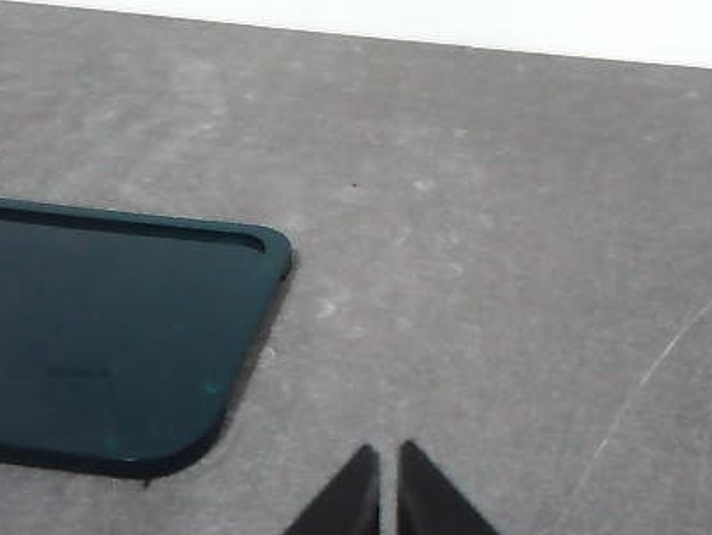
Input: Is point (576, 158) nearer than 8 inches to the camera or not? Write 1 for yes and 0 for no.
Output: 0
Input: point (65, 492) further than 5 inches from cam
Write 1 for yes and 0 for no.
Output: 1
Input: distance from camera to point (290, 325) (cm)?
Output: 34.5 centimetres.
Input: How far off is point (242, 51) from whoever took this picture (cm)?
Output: 65.6 centimetres.
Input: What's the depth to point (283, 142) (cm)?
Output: 50.8 centimetres.
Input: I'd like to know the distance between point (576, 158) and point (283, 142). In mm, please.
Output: 188 millimetres.
